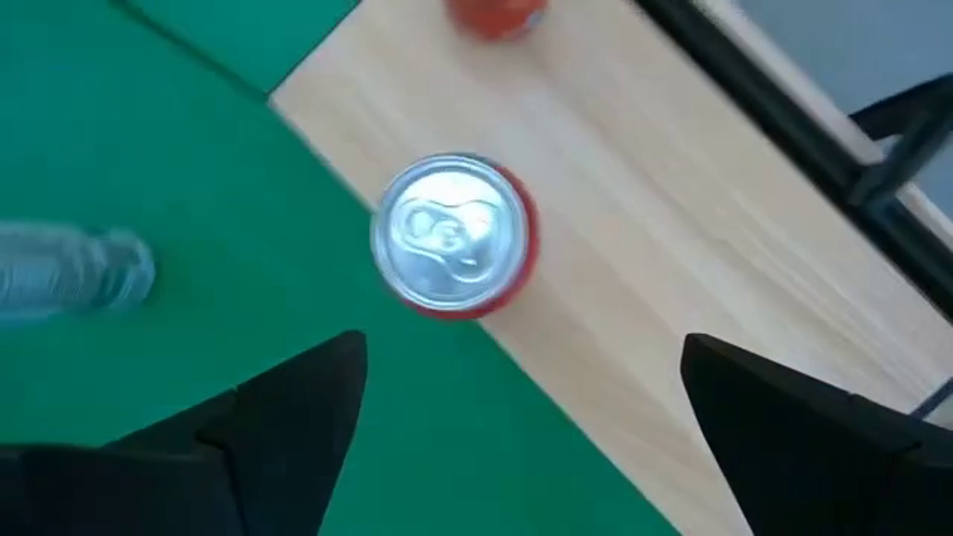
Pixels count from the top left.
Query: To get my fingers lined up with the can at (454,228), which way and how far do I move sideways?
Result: 1.9 cm left to line up with the can at (454,228).
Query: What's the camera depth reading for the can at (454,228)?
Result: Its depth is about 13.3 cm.
